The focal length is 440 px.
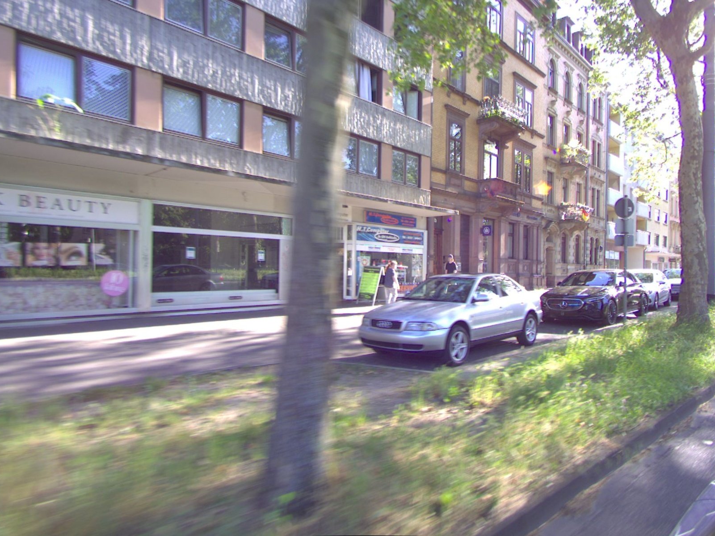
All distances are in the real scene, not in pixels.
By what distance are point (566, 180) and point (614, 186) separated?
11.4 m

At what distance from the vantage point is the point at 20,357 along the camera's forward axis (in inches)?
275

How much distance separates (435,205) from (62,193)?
11874 mm

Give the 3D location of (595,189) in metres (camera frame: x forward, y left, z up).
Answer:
(34.26, -18.68, 5.93)

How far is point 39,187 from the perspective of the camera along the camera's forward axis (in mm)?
9802

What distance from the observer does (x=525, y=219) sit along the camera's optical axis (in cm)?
2576

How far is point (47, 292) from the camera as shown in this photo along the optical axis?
1042cm

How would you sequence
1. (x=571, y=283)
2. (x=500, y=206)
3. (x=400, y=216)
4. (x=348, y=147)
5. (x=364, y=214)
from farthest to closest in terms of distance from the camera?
1. (x=500, y=206)
2. (x=400, y=216)
3. (x=364, y=214)
4. (x=571, y=283)
5. (x=348, y=147)

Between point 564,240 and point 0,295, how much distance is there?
30868 millimetres

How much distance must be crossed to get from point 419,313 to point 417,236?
1238 centimetres

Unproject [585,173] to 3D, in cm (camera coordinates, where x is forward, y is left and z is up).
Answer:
(3241, -1695, 674)

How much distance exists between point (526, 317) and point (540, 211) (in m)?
20.6

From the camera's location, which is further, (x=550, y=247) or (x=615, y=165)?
(x=615, y=165)

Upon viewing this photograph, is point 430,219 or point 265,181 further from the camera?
point 430,219

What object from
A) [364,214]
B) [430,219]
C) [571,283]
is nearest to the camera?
[571,283]

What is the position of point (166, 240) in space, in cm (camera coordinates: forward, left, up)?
(2396, 1019, 143)

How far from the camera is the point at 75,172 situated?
33.8 ft

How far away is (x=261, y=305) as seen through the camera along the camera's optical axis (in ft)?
45.2

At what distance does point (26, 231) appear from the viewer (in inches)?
791

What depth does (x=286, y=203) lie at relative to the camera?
46.9 ft

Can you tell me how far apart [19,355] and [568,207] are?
29.8m

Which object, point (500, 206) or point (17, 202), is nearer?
point (17, 202)

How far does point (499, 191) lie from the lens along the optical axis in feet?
71.7
